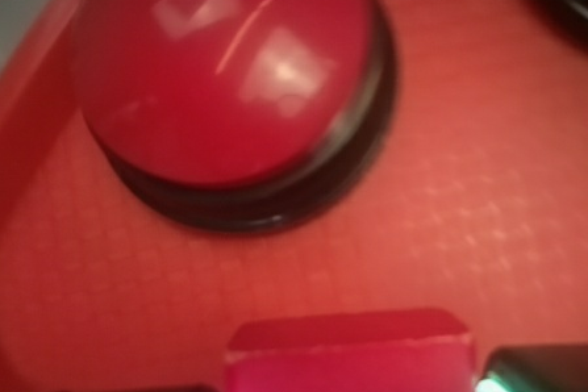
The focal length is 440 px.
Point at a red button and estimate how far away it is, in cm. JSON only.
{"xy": [221, 57], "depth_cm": 9.3}
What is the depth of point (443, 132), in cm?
12.3
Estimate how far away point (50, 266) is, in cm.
12.5
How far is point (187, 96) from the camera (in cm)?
9.3
